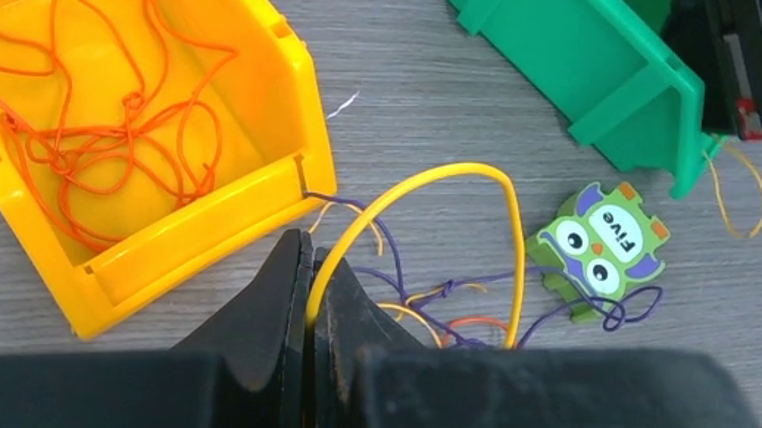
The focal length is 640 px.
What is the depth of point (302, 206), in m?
0.27
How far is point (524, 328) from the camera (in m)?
0.30
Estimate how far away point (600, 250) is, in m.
0.31
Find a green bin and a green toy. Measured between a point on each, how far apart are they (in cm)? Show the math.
Green bin: at (570, 24), depth: about 31.3 cm
Green toy: at (599, 241), depth: about 31.2 cm
Gap in the image plane: about 10.8 cm
Depth gap = 31.3 - 31.2 = 0.1 cm
Distance = sqrt(gap in the image plane^2 + depth gap^2) = sqrt(10.8^2 + 0.1^2) = 10.8 cm
